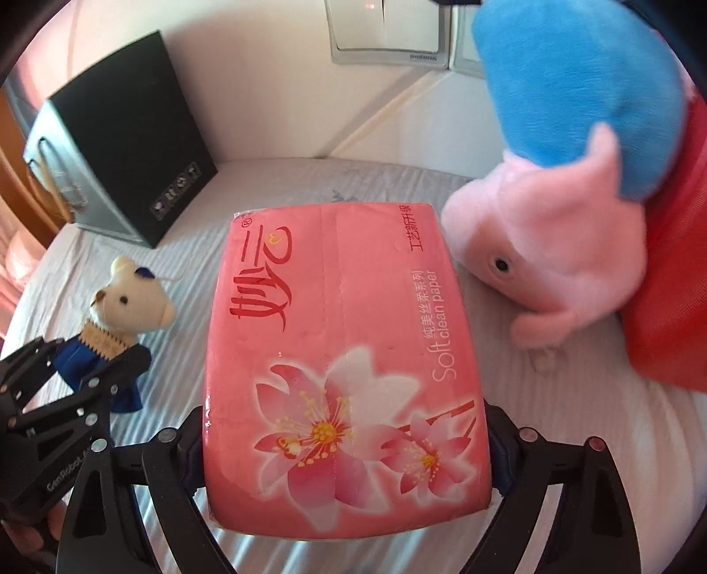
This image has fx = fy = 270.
Query: What's the depth of pixel (423,267) in this frame?
Result: 3.7 in
Query: Measure how far pixel (361,308) and pixel (423,267) are from each other.
Result: 1.1 in
Query: What depth would a depth sensor at the camera report for pixel (177,466)?
Result: 2.4 in
Query: Pixel (462,106) from pixel (177,466), distance?
Result: 8.9 in
Query: Tell me the distance between pixel (281,186) and pixel (300,224).
Result: 4.6 in
Query: What's the z-distance of pixel (281,186) from the camera?
Result: 7.8 in
Query: Less than 7.1 in from the camera: is that where pixel (361,308) is? Reply YES or NO.
Result: YES
